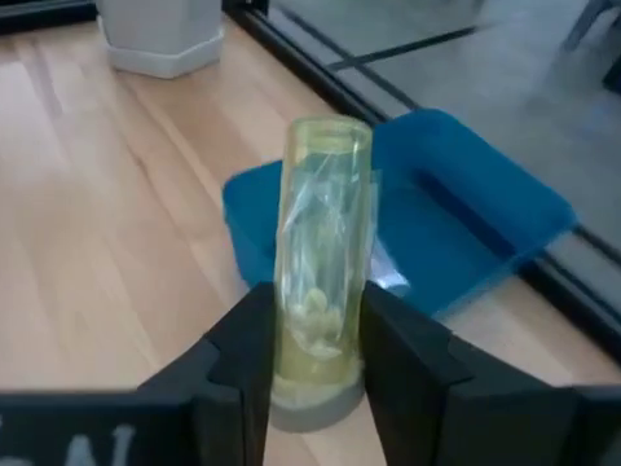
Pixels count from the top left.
[INFO] Euclidean the spot at [562, 219]–the yellowish vial near [320, 291]: 22.6 centimeters
[INFO] the yellowish vial near [320, 291] distance from viewpoint: 10.3 centimeters
[INFO] the spot at [567, 312] observed depth: 29.6 centimeters
